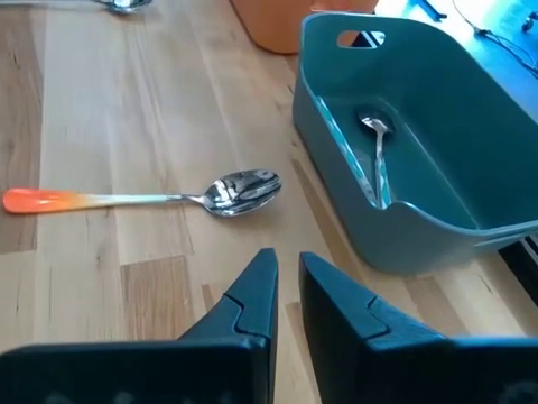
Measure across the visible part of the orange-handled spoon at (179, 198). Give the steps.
Actual span ~ 16.6 cm
Endpoints: (7, 212), (279, 190)
Span in pixels = sqrt((279 - 7)**2 + (212 - 190)**2) = 273 px
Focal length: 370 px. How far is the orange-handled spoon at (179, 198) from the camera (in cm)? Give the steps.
Distance from the camera = focal length * actual span / span in pixels = 370 * 16.6 / 273 = 22.5 cm
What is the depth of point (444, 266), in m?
0.244
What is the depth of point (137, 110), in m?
0.289
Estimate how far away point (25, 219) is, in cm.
21.6
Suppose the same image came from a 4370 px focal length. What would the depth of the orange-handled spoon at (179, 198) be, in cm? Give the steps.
Distance from the camera = focal length * actual span / span in pixels = 4370 * 16.6 / 273 = 265.7 cm
